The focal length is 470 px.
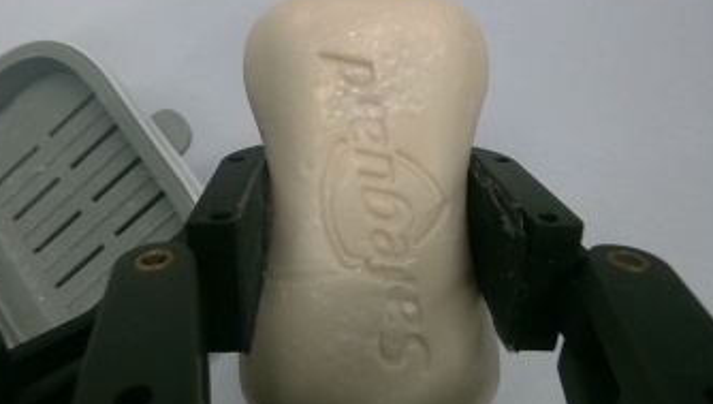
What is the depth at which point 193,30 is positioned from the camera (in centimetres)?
22.6

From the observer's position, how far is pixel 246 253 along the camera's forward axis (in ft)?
0.26

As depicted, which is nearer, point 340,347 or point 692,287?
point 340,347

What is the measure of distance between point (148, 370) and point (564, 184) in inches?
8.35

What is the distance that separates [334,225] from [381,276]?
13mm

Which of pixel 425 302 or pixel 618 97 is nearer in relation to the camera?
pixel 425 302

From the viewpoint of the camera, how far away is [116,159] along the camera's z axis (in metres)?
0.17

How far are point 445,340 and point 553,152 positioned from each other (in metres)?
0.17

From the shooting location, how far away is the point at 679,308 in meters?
0.07

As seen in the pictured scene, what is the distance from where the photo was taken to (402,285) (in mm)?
87

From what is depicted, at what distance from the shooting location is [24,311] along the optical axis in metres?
0.16

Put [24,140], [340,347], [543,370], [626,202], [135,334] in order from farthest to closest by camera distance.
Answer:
[626,202], [543,370], [24,140], [340,347], [135,334]

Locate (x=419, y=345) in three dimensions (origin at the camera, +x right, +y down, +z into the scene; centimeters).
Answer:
(1.1, 2.6, 8.6)

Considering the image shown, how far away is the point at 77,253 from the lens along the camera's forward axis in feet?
0.56

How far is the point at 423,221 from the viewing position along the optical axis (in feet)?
0.29

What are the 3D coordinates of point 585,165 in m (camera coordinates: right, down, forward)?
(0.110, -0.017, 0.227)

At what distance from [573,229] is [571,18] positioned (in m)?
0.21

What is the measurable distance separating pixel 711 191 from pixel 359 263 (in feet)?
0.73

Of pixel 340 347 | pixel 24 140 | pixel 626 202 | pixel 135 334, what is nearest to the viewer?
pixel 135 334

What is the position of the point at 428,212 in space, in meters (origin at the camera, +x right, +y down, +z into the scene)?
(0.014, 0.002, 0.090)

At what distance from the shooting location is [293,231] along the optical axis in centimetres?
9.0

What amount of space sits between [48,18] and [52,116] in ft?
0.27

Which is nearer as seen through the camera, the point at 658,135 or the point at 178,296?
the point at 178,296
